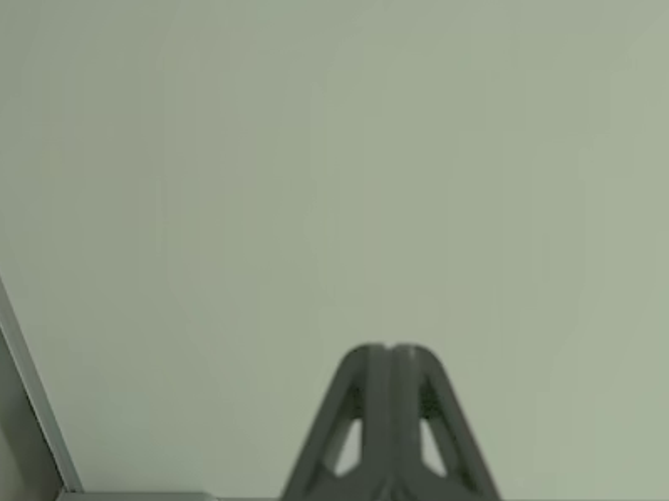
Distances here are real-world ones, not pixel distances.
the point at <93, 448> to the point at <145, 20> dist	17.6 in.
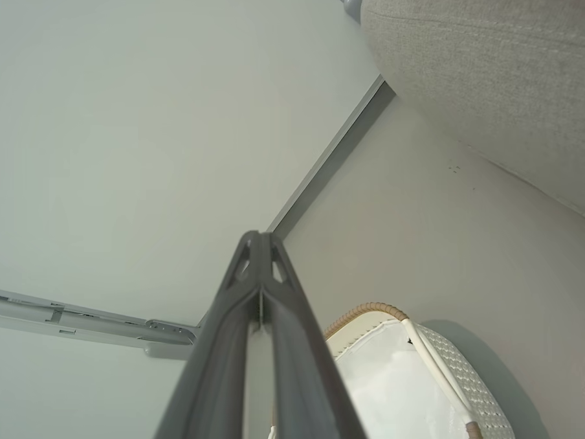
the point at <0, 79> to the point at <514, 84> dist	29.0 in.
